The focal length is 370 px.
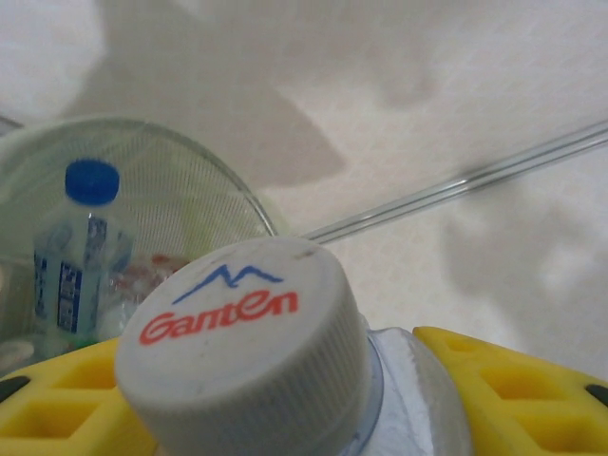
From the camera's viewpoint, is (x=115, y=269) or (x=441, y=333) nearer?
(x=441, y=333)

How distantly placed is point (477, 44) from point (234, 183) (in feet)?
1.146

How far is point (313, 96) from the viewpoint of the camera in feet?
1.624

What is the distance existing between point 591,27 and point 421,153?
28.2cm

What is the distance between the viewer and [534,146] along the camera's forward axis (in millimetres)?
704

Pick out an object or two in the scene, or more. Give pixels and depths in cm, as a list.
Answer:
- white cap (237, 332): 5.8 cm

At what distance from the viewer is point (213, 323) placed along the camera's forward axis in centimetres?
6.1

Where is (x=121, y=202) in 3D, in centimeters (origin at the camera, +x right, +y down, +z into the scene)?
(-14.9, -1.9, 30.4)

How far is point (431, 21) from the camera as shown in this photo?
40.9 cm

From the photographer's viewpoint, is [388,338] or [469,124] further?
[469,124]

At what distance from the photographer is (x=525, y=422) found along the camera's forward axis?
55 mm

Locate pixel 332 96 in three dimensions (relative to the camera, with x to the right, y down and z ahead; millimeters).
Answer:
(41, -175, 500)

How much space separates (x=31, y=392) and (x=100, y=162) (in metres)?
0.224

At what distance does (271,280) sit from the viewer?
67 millimetres

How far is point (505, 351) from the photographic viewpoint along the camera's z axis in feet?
0.247

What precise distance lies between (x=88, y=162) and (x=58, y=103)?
0.923 ft

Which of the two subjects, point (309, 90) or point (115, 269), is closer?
point (115, 269)

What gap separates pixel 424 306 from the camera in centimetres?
77.5
